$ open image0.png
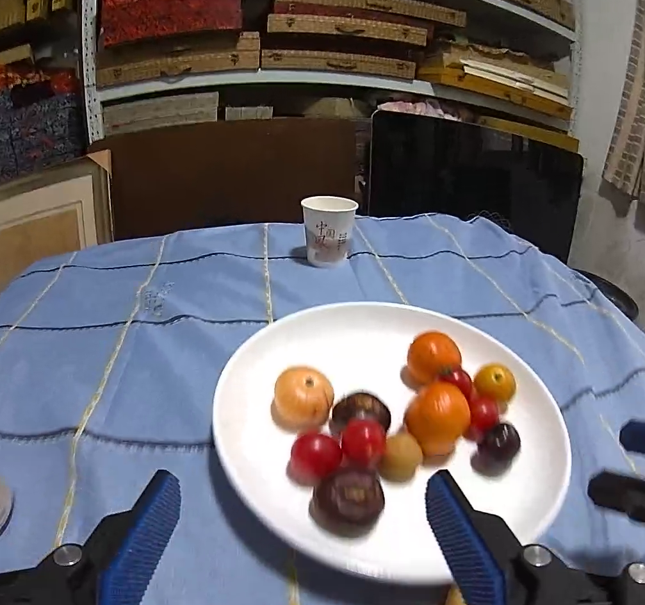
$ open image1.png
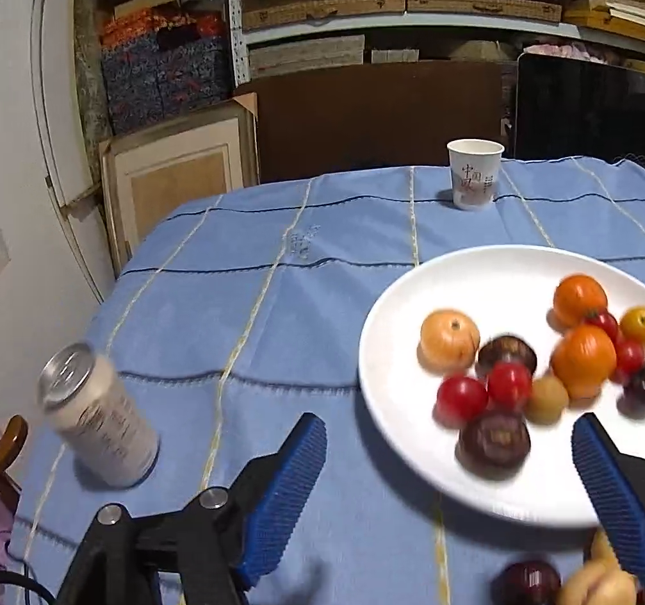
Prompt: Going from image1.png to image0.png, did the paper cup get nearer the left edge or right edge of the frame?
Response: Left edge.

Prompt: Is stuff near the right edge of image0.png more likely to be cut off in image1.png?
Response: Yes.

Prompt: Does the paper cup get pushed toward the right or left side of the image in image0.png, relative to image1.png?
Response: Left.

